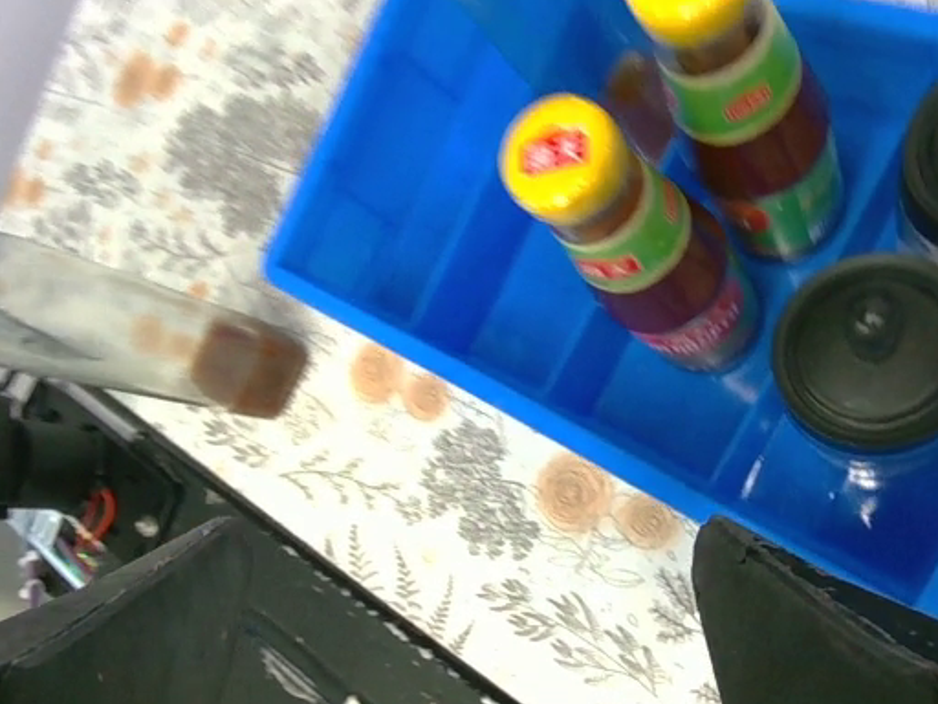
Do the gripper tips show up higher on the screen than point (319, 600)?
Yes.
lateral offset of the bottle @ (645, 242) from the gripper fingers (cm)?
Roughly 5.3 cm right for the bottle @ (645, 242).
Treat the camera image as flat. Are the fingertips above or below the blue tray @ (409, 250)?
The fingertips appear below the blue tray @ (409, 250) in the camera image.
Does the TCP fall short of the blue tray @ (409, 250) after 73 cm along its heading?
no
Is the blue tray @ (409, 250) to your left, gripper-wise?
yes
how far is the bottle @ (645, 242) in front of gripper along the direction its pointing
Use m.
0.116 m.
